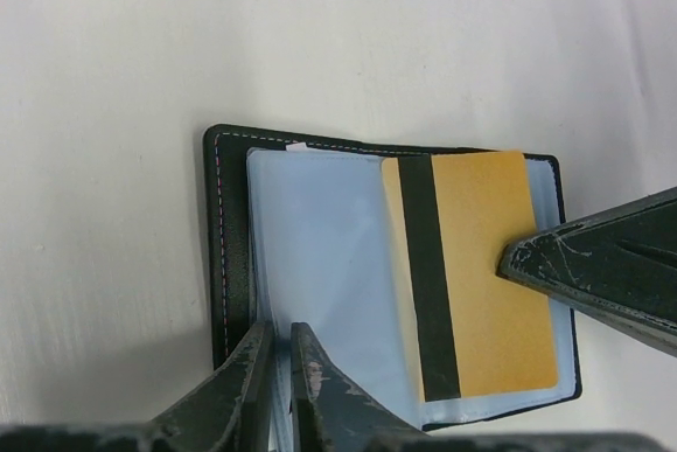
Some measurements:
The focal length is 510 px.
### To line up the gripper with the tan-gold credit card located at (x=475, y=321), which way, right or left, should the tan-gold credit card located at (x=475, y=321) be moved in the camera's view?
Left.

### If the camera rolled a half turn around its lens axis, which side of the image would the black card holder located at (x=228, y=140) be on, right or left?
Right.

